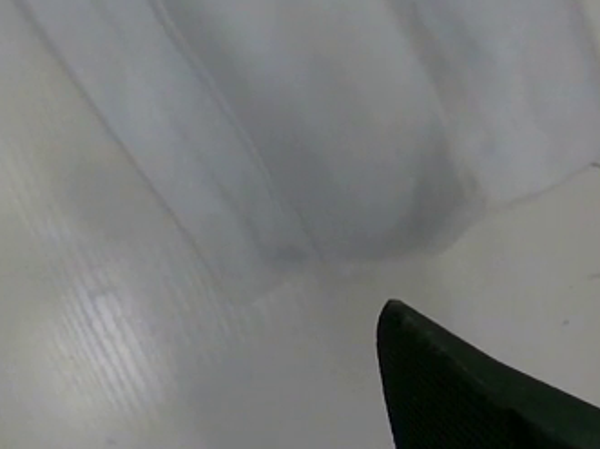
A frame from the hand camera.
(1) From where this photo was taken, how far away is the point at (35, 82)?
Solution: 24.3 cm
(2) From this vantage point, how far off is the point at (303, 247)?
Solution: 28.0 cm
(3) Tell me if the point at (211, 283) is beyond 18 cm from the camera. True or false?
Solution: true
(4) Tell me whether the point at (590, 60) is closer to the camera than the point at (151, 437). True or false?
Solution: true
(5) the depth at the point at (524, 156)?
Solution: 27.3 cm
